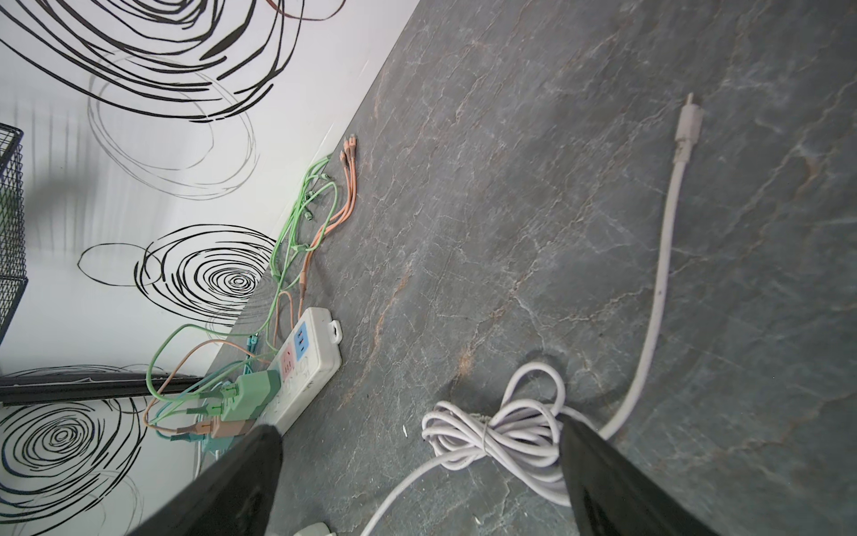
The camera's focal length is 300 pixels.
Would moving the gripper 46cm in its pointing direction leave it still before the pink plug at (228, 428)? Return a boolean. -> False
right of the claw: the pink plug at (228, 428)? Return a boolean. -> False
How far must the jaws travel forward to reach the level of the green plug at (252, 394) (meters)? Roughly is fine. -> ~0.19m
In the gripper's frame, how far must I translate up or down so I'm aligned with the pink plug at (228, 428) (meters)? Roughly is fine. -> 0.27m down
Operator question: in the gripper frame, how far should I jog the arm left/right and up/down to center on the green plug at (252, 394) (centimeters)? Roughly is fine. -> 20cm to the left, 20cm down
